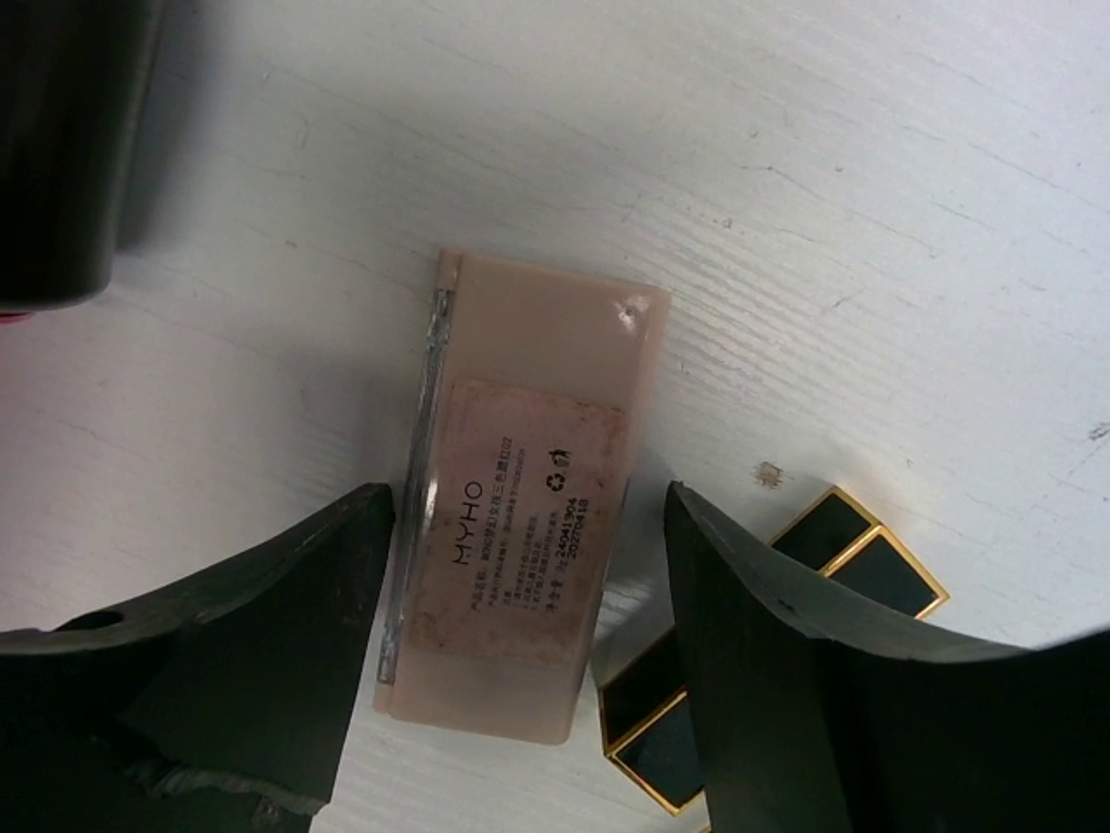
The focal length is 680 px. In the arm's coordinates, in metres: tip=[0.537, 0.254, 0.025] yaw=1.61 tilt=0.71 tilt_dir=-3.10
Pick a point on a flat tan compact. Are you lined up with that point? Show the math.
Flat tan compact: at (529, 375)
Spot straight below the gripper: (526, 502)
Gap right in the picture ≈ 0.001 m
Gap up in the picture ≈ 0.029 m
Picture right, in the arm's axes = (cos(yaw), sin(yaw)) = (cos(1.61), sin(1.61)) = (-0.039, 0.999)
Picture up, in the arm's axes = (-sin(yaw), cos(yaw)) = (-0.999, -0.039)
Move = gap right · picture right + gap up · picture up = 0.001 · (-0.039, 0.999) + 0.029 · (-0.999, -0.039) = (-0.029, 0.000) m
Target = tip + move = (0.537, 0.254) + (-0.029, 0.000) = (0.508, 0.254) m
Distance to move = √((-0.029)² + 0.000²) = 0.029 m
Lined up (within 0.02 m)? 0.029 ≥ 0.02, so no
